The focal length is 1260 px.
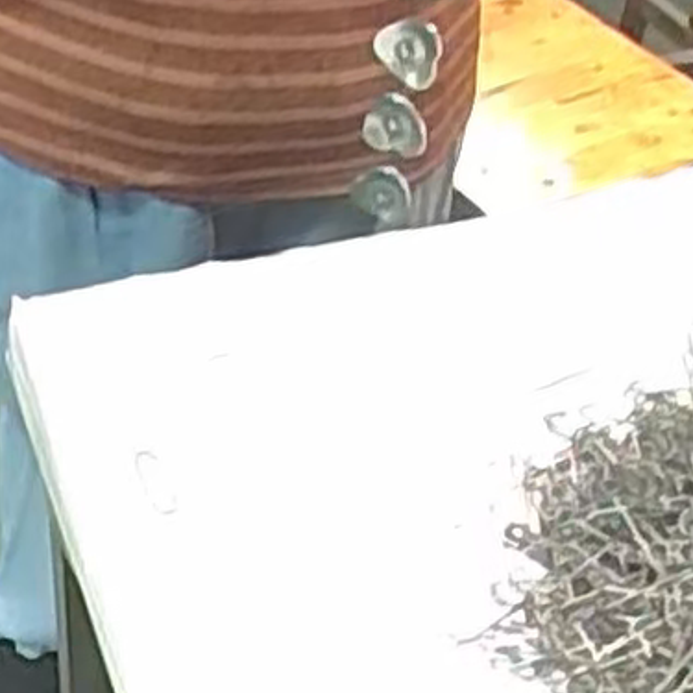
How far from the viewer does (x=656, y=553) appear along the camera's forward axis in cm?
47.8

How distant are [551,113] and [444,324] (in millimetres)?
513

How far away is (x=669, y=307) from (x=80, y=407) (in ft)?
0.943

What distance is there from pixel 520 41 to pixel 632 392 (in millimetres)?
624

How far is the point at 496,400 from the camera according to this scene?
1.873 ft

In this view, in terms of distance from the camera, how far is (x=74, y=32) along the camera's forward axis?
66.6 centimetres

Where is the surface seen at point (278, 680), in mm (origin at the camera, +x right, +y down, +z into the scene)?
(-25, 124, 468)

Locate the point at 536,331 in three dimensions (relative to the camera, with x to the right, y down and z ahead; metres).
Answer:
(0.090, -0.007, 0.606)

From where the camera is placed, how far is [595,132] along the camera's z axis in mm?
1058

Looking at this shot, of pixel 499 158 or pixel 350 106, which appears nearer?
pixel 350 106

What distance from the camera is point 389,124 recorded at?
2.155 feet

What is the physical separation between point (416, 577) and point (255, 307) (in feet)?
0.544

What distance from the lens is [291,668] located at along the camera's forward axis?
1.548ft

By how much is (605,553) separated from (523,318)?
157mm

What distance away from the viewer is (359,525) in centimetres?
51.3

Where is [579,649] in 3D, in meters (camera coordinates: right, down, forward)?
(0.084, 0.110, 0.467)

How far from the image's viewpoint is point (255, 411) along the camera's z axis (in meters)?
0.553

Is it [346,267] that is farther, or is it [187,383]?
[346,267]

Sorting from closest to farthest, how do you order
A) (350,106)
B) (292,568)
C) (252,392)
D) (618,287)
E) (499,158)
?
1. (292,568)
2. (252,392)
3. (618,287)
4. (350,106)
5. (499,158)

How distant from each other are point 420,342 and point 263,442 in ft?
0.313

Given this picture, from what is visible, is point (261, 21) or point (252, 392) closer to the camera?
point (252, 392)

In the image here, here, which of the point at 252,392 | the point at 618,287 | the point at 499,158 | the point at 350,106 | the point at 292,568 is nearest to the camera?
the point at 292,568

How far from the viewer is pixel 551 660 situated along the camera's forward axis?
0.468m
